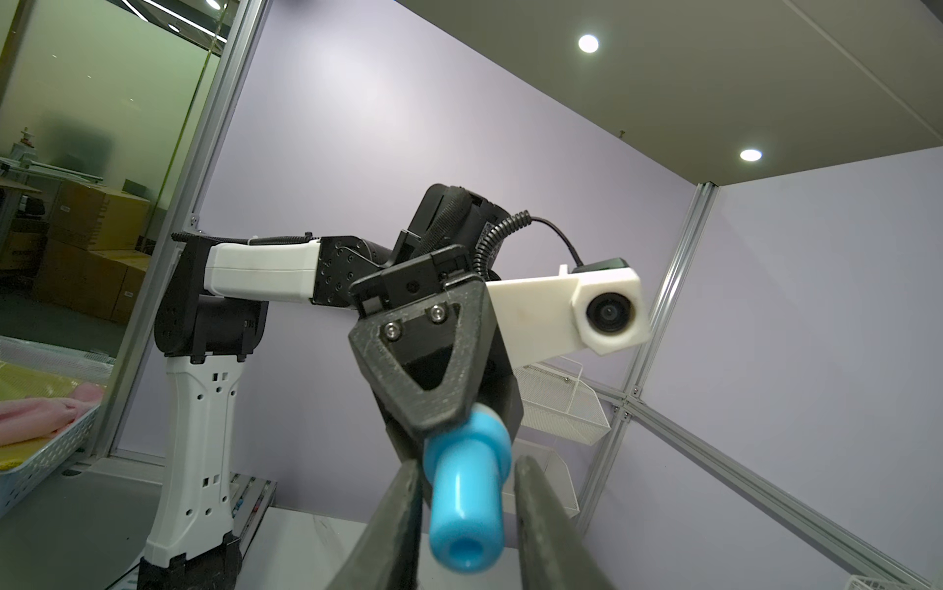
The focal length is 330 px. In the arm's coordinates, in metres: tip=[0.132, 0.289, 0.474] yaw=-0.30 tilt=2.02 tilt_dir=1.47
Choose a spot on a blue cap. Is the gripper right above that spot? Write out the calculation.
Blue cap: at (466, 459)
Spot straight below the gripper: (467, 476)
Offset right in the image ≈ -0.004 m
Offset up in the image ≈ -0.011 m (measured parallel to the ground, though from here the point appears above the landing spot)
Image right, in the arm's axes = (cos(yaw), sin(yaw)) = (cos(-0.30), sin(-0.30)) = (0.955, -0.296)
Image up, in the arm's axes = (-sin(yaw), cos(yaw)) = (0.296, 0.955)
Move = offset right × image right + offset up × image up = -0.004 × (0.955, -0.296) + (-0.011) × (0.296, 0.955) = (-0.007, -0.009) m
Target = tip + move = (0.132, 0.289) + (-0.007, -0.009) = (0.125, 0.280) m
Length of the move = √((-0.007)² + (-0.009)²) = 0.011 m
Lined up (within 0.02 m)? 0.011 < 0.02, so yes
